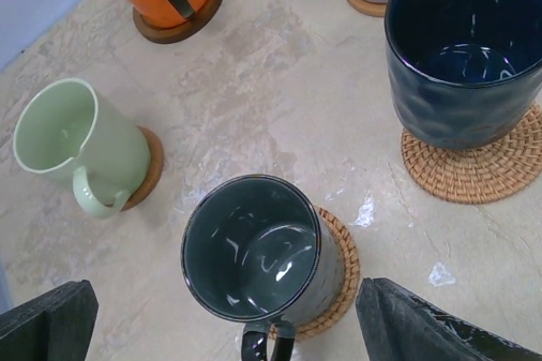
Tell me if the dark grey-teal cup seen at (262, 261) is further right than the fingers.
yes
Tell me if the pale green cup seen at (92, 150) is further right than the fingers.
no
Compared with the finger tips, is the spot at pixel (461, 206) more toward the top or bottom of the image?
top
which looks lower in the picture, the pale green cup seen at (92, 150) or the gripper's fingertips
the gripper's fingertips
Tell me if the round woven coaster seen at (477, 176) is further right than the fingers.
yes
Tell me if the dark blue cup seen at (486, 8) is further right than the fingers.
yes
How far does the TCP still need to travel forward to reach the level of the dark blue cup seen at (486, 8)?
18.6cm
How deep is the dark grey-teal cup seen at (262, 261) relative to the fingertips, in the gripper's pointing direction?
13.0cm
